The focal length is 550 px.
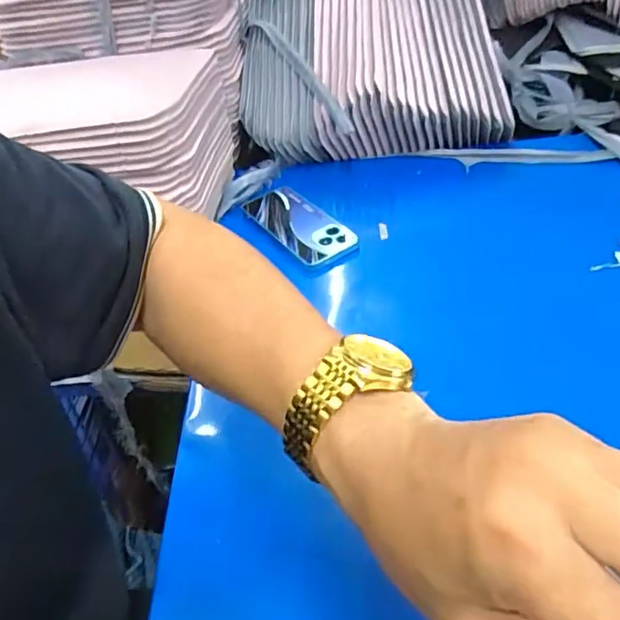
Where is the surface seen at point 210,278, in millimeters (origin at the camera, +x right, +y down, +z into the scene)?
(-58, -20, 322)

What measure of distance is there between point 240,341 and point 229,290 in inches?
1.29

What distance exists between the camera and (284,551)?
0.467 metres

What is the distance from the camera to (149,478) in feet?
2.717

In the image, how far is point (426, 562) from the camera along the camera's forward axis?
0.198 m

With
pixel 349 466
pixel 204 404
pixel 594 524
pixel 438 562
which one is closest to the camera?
pixel 594 524

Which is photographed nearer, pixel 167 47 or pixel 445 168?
pixel 167 47

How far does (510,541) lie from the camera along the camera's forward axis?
0.560 feet

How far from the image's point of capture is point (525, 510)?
0.566ft

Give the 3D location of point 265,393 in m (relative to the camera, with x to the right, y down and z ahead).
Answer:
(-0.023, 0.040, 0.287)

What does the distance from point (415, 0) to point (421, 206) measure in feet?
1.129

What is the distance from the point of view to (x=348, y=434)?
0.248m

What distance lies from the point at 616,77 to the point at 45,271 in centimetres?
99.1

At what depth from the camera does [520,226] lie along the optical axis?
2.212 feet

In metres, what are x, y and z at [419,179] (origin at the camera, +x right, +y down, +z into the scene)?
(0.155, -0.186, 0.771)

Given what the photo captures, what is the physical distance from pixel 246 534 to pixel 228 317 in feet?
0.790

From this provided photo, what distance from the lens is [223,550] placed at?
470 mm

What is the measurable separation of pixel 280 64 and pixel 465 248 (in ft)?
1.266

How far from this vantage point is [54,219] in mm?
272

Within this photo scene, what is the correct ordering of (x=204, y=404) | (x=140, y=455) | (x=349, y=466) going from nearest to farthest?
1. (x=349, y=466)
2. (x=204, y=404)
3. (x=140, y=455)

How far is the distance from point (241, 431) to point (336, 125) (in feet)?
1.437

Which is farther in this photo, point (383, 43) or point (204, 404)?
point (383, 43)

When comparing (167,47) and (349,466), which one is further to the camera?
(167,47)
